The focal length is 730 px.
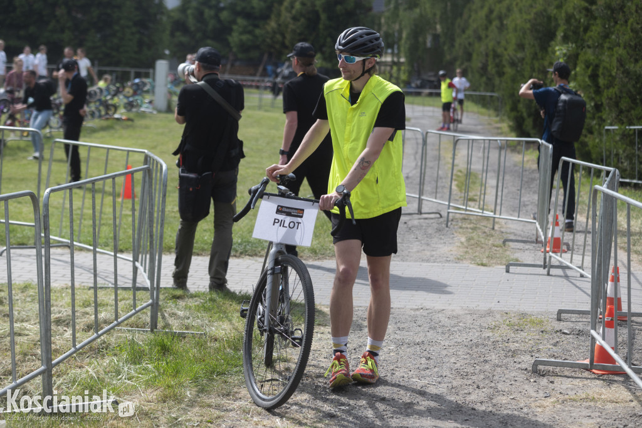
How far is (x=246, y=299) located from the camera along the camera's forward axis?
591 centimetres

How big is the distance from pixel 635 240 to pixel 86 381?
530cm

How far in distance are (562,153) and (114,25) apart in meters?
51.7

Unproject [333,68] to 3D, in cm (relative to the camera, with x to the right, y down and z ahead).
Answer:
(93, -1106, 5531)

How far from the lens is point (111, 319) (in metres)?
5.34

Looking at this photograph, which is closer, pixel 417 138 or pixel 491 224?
pixel 491 224

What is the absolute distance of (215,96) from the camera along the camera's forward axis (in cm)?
582

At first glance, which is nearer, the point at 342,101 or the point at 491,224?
the point at 342,101

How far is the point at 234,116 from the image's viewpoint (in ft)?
19.5

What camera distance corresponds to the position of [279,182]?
4402 millimetres

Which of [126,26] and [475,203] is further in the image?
[126,26]

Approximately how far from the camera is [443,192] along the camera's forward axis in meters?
12.6

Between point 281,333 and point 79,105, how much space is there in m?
9.19

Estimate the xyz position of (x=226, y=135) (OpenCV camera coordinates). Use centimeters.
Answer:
(-77, -64, 590)

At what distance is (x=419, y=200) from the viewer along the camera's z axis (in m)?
10.4

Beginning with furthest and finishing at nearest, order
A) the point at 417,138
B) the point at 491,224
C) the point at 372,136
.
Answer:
the point at 417,138, the point at 491,224, the point at 372,136

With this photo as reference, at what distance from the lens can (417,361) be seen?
4.71 meters

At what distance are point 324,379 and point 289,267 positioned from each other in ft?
2.56

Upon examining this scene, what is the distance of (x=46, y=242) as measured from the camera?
3.82 m

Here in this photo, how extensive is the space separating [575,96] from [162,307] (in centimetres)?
612

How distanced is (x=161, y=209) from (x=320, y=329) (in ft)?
4.77

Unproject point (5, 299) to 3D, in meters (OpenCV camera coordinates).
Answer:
(-2.49, 0.68, 5.76)

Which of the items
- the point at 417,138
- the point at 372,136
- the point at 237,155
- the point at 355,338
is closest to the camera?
the point at 372,136
